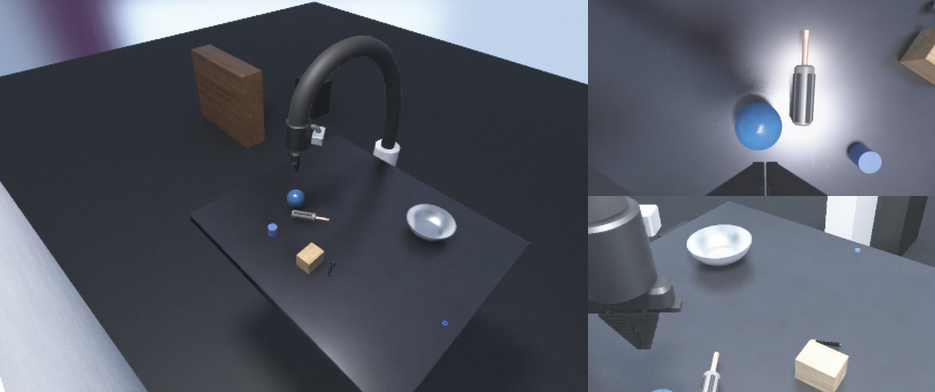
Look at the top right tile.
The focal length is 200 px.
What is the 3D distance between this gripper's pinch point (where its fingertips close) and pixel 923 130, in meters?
0.25

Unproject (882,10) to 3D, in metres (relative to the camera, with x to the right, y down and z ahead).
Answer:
(0.145, -0.105, 0.238)

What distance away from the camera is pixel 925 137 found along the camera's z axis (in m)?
0.25

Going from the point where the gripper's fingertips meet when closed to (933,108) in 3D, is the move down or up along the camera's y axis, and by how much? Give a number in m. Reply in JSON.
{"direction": "up", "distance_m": 0.027}

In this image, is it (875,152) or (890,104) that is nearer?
(875,152)

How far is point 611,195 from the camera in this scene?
4.113 feet

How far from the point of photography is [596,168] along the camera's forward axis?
262 mm

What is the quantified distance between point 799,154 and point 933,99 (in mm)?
180

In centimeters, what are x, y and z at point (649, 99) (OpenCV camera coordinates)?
(-14.1, 0.2, 25.2)

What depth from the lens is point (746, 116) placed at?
0.20m

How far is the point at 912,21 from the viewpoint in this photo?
239 millimetres

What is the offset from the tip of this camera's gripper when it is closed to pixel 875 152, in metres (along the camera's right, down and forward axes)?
(0.127, 0.023, 0.117)

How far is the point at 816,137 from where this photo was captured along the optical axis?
254mm

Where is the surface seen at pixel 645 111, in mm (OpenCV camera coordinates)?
(-148, 17, 254)

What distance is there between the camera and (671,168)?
260mm

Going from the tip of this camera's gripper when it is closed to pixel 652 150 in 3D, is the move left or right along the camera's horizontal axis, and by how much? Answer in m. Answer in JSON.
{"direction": "left", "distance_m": 0.143}

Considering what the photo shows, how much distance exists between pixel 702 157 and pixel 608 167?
0.13m

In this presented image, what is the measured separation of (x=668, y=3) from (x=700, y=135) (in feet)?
0.55

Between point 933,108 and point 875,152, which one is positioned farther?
point 933,108

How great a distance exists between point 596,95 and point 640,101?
0.185 ft

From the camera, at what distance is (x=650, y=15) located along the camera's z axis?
0.24 m

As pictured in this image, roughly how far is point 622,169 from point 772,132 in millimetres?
211

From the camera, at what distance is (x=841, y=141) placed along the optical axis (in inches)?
9.98

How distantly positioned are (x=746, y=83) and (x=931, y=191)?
278 mm
